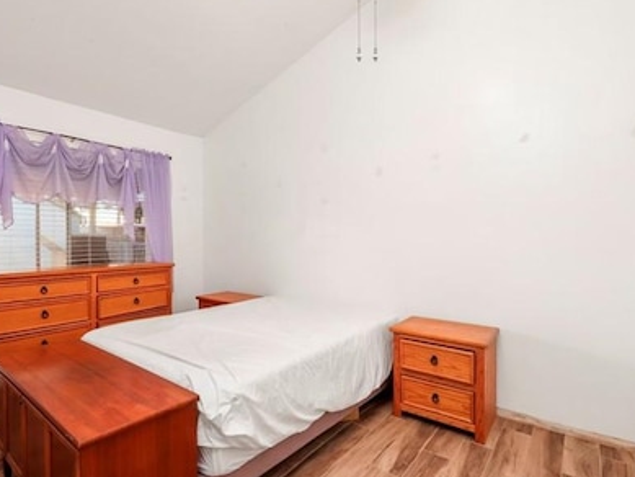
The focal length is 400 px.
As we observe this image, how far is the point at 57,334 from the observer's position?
268 centimetres

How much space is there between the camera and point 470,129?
9.22 ft

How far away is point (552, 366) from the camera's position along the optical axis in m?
2.60

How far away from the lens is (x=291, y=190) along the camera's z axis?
3654 mm

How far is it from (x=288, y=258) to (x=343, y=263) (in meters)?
0.59

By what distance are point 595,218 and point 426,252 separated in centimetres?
94

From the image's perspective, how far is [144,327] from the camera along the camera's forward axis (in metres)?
2.29

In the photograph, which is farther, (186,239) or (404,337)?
(186,239)

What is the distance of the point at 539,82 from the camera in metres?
2.61

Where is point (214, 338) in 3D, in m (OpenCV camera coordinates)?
(-0.58, 0.55, 2.15)

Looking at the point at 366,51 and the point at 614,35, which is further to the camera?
the point at 366,51

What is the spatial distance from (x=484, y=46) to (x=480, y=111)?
16.7 inches

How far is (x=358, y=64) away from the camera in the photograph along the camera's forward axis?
10.8ft

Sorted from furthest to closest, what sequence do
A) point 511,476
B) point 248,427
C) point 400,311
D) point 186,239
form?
1. point 186,239
2. point 400,311
3. point 511,476
4. point 248,427

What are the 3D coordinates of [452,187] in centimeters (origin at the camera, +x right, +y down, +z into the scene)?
(88, -35, 287)

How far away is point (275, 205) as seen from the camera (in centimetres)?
376

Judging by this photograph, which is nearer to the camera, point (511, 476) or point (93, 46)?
point (511, 476)

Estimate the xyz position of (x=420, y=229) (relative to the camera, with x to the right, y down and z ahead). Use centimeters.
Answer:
(70, -6, 299)

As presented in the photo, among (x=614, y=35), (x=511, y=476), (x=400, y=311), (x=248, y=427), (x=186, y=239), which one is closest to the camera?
(x=248, y=427)

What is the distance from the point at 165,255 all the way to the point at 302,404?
2488 mm

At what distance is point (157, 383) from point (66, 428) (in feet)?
1.41

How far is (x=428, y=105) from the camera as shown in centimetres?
296

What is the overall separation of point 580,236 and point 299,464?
2.00m
